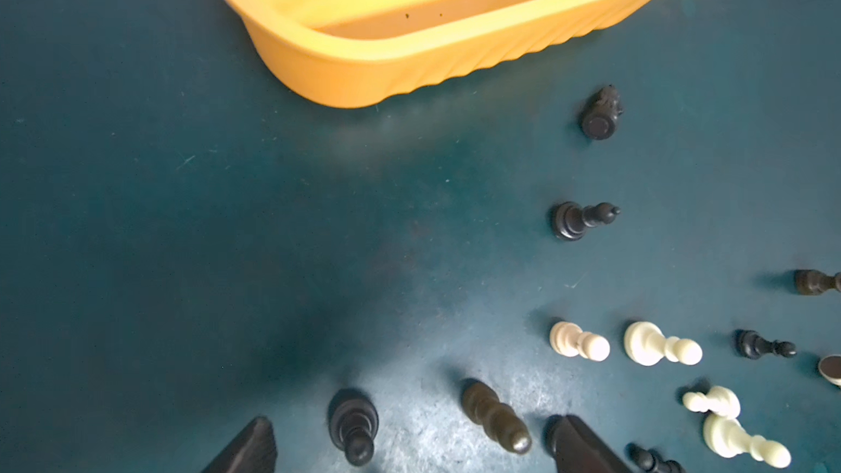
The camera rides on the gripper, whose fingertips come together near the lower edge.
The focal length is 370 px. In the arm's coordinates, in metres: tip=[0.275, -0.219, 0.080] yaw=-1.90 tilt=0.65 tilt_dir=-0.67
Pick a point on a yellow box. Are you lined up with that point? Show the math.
Yellow box: pixel (376, 9)
Where the gripper would land if lowered straight down: (374, 384)
Error right in the picture ≈ -0.002 m
Error up in the picture ≈ 0.164 m
Picture right, in the arm's axes = (cos(yaw), sin(yaw)) = (cos(-1.90), sin(-1.90)) = (-0.323, -0.946)
Picture up, in the arm's axes = (-sin(yaw), cos(yaw)) = (0.946, -0.323)
Move = error right × picture right + error up × picture up = -0.002 × (-0.323, -0.946) + 0.164 × (0.946, -0.323) = (0.156, -0.051) m
Target = tip + move = (0.275, -0.219) + (0.156, -0.051) = (0.431, -0.270) m
Length of the move = √(0.156² + (-0.051)²) = 0.164 m
Lined up (within 0.02 m)? 0.164 ≥ 0.02, so no
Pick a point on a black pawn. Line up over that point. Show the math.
Black pawn: pixel (665, 470)
Where the gripper would land if lowered straight down: (374, 384)
Error right in the picture ≈ 0.146 m
Error up in the picture ≈ -0.046 m
Picture right, in the arm's axes = (cos(yaw), sin(yaw)) = (cos(-1.90), sin(-1.90)) = (-0.323, -0.946)
Picture up, in the arm's axes = (-sin(yaw), cos(yaw)) = (0.946, -0.323)
Move = error right × picture right + error up × picture up = 0.146 × (-0.323, -0.946) + (-0.046) × (0.946, -0.323) = (-0.091, -0.123) m
Target = tip + move = (0.275, -0.219) + (-0.091, -0.123) = (0.184, -0.342) m
Length of the move = √((-0.091)² + (-0.123)²) = 0.153 m
Lined up to begin with (within 0.02 m)? 0.153 ≥ 0.02, so no
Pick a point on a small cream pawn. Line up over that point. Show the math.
Small cream pawn: pixel (571, 341)
Where the gripper would land if lowered straight down: (374, 384)
Error right in the picture ≈ 0.092 m
Error up in the picture ≈ 0.015 m
Picture right, in the arm's axes = (cos(yaw), sin(yaw)) = (cos(-1.90), sin(-1.90)) = (-0.323, -0.946)
Picture up, in the arm's axes = (-sin(yaw), cos(yaw)) = (0.946, -0.323)
Move = error right × picture right + error up × picture up = 0.092 × (-0.323, -0.946) + 0.015 × (0.946, -0.323) = (-0.016, -0.092) m
Target = tip + move = (0.275, -0.219) + (-0.016, -0.092) = (0.259, -0.311) m
Length of the move = √((-0.016)² + (-0.092)²) = 0.093 m
Lined up to begin with (within 0.02 m)? 0.093 ≥ 0.02, so no
